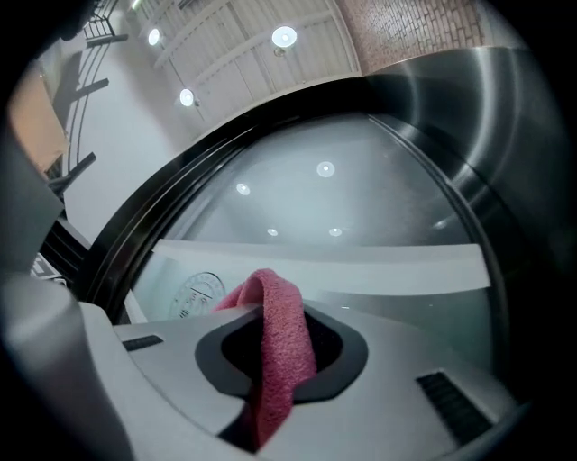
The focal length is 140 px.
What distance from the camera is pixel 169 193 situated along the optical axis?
1.254 feet

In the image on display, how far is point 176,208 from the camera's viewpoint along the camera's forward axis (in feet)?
1.341

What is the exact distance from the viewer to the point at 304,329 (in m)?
0.067

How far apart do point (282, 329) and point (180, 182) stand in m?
0.585

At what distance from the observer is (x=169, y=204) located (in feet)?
1.295

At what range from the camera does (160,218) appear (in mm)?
359

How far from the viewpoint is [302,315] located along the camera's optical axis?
2.93 inches

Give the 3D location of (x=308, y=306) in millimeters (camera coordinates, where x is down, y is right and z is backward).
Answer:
(50, 14, -80)

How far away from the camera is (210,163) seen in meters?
0.553

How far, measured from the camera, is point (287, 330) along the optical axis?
64 mm

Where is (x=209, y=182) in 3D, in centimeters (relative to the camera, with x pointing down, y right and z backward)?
(-19.5, -32.6, -51.5)

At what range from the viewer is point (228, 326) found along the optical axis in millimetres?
58

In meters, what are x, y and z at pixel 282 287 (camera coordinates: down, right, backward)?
(0.040, -0.003, -0.087)

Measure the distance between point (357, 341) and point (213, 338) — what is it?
6.9 cm
